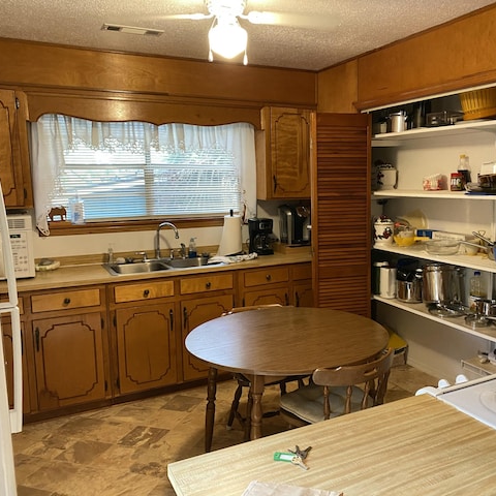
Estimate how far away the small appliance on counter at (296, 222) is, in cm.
423.4
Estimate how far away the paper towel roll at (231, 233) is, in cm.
407.8
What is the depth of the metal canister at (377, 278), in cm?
397.9
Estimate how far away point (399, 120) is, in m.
3.664
